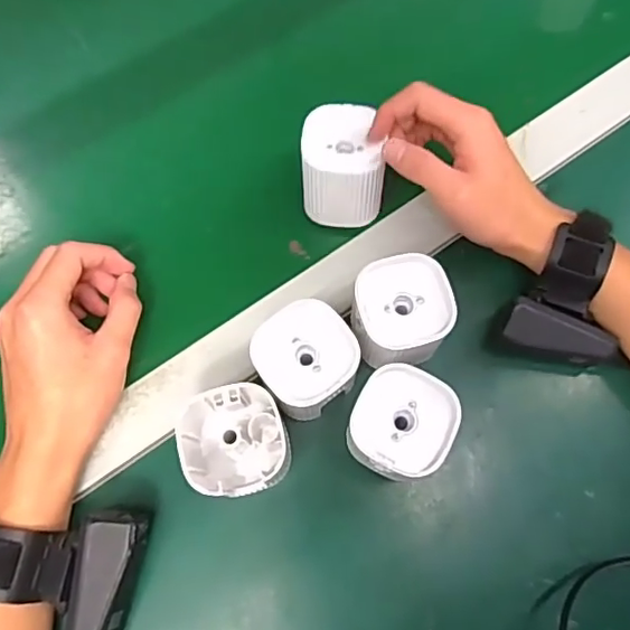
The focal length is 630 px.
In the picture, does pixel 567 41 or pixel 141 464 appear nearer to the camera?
pixel 141 464

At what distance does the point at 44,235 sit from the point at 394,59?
30.1 centimetres

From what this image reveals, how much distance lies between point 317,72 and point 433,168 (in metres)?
0.180

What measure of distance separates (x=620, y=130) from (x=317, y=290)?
26.3 centimetres

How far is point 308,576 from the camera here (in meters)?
0.386

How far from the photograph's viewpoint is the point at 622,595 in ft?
1.215

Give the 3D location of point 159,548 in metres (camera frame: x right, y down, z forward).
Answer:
(-0.091, 0.137, 0.385)

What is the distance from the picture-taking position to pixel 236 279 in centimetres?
44.3

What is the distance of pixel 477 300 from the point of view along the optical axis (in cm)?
42.0

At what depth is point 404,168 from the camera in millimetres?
370

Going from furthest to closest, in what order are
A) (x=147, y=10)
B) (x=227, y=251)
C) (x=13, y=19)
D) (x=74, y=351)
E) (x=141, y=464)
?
(x=147, y=10), (x=13, y=19), (x=227, y=251), (x=141, y=464), (x=74, y=351)

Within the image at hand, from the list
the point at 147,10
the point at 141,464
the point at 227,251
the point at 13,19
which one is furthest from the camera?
the point at 147,10

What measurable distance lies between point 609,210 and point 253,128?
27.3 centimetres

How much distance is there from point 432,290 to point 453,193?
0.059 meters

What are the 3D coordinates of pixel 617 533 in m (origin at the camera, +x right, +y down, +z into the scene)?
(0.184, 0.131, 0.382)

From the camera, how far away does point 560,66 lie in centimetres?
48.3

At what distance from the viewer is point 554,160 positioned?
45.2cm

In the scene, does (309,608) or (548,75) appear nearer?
(309,608)

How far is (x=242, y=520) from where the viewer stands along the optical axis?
0.393 meters

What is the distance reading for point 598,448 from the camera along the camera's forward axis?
396 mm

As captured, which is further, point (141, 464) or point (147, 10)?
point (147, 10)

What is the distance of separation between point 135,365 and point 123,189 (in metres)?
0.131

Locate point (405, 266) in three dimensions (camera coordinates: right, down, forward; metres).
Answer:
(0.054, -0.029, 0.364)
